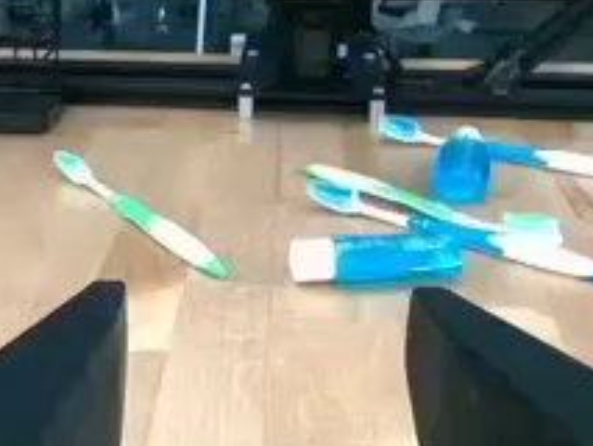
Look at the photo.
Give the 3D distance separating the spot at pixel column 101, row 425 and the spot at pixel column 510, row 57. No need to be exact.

About 70 centimeters

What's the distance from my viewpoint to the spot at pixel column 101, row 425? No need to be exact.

About 9 centimeters

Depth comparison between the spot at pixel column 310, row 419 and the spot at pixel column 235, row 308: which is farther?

The spot at pixel column 235, row 308

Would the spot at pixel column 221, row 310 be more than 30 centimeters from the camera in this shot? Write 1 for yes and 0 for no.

1

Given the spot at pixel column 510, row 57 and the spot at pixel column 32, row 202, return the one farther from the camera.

The spot at pixel column 510, row 57

